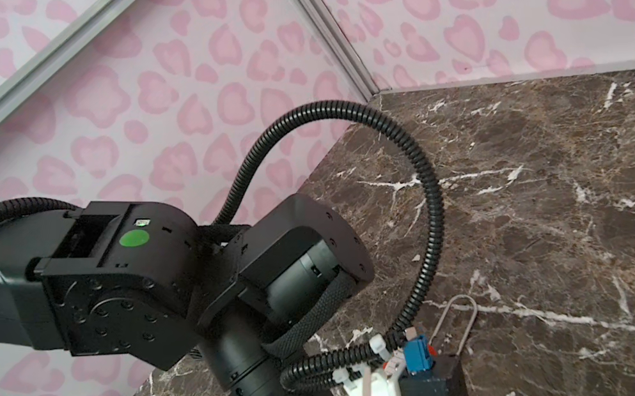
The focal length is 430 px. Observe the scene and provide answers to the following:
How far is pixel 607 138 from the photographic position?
411mm

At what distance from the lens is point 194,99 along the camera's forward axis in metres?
0.784

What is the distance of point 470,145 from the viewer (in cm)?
55.1

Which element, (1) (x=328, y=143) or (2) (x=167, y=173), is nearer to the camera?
(2) (x=167, y=173)

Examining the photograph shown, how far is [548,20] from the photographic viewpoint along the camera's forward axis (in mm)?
525

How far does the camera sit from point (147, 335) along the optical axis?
24.7 cm

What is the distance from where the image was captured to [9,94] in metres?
0.639

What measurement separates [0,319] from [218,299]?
10.9 centimetres

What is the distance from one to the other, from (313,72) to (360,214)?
1.229ft

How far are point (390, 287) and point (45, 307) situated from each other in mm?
334

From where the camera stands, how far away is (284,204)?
266 millimetres

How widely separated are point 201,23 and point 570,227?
0.659 meters

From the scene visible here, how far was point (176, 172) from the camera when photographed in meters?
0.783

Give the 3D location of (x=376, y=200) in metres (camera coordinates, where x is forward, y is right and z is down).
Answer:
(0.618, 0.090, 0.004)

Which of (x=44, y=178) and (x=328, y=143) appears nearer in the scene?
(x=44, y=178)

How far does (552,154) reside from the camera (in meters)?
0.447

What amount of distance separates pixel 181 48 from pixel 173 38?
19 mm

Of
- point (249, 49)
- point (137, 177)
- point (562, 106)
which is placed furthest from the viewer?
point (249, 49)

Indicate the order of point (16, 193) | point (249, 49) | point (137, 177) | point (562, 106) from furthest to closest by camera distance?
1. point (249, 49)
2. point (137, 177)
3. point (16, 193)
4. point (562, 106)

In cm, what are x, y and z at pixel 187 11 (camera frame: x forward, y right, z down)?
(76.2, -21.1, -29.1)

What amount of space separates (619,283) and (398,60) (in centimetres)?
57.8

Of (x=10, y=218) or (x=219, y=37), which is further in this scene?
(x=219, y=37)

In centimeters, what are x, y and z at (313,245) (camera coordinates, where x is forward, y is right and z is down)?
(25.0, -0.1, 2.6)
